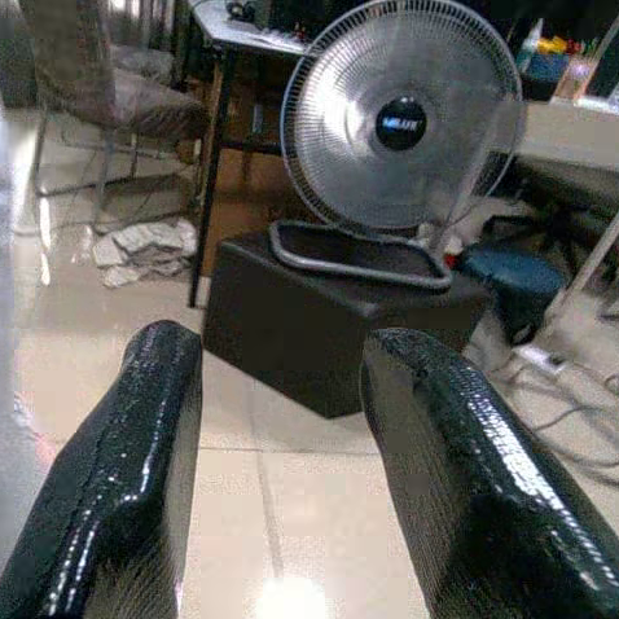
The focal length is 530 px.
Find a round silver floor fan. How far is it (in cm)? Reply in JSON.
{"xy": [402, 127], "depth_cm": 91.9}
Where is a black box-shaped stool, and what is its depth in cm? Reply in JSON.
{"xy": [346, 316], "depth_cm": 96.5}
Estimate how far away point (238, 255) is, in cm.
105.9
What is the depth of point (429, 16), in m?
0.901
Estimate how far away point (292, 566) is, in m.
0.840
